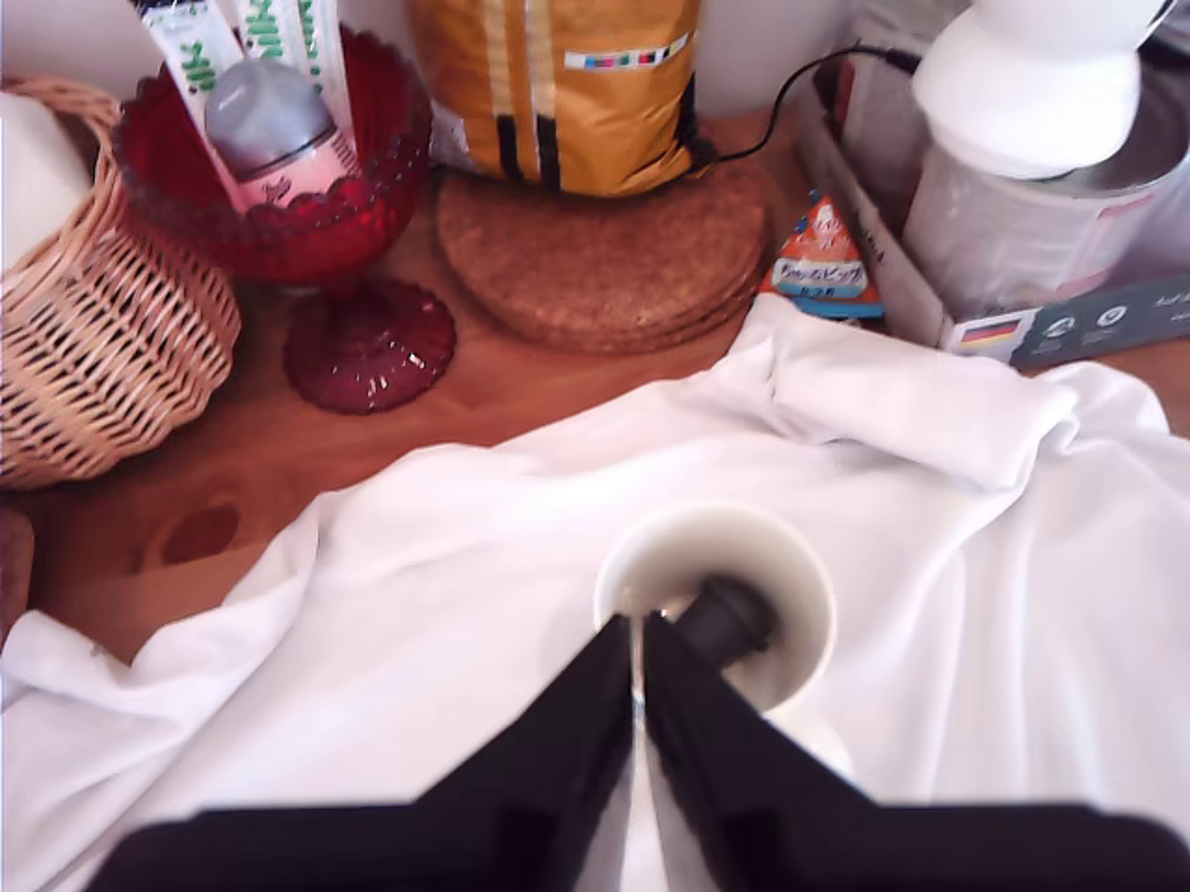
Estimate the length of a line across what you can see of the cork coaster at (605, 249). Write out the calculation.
True size ≈ 16.8 cm
Edge pixels: (450, 267), (758, 257)
Size in the image = √((758 - 450)² + (267 - 257)²) = 308 px
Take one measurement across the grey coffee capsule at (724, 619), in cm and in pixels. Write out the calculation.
True size ≈ 3.2 cm
Edge pixels: (696, 598), (763, 648)
Size in the image = √((763 - 696)² + (648 - 598)²) = 84 px
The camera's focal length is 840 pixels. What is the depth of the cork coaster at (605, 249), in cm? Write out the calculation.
Distance = focal length × true size / size in the image = 840 × 16.8 / 308 = 45.8 cm
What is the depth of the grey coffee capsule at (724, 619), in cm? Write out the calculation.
Distance = focal length × true size / size in the image = 840 × 3.2 / 84 = 32.0 cm
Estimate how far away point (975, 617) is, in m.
0.36
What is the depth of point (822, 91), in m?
0.49
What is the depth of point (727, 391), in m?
0.42
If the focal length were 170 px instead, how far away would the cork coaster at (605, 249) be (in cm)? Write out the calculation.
Distance = focal length × true size / size in the image = 170 × 16.8 / 308 = 9.3 cm
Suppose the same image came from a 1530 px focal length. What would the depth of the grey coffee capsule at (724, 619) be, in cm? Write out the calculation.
Distance = focal length × true size / size in the image = 1530 × 3.2 / 84 = 58.3 cm
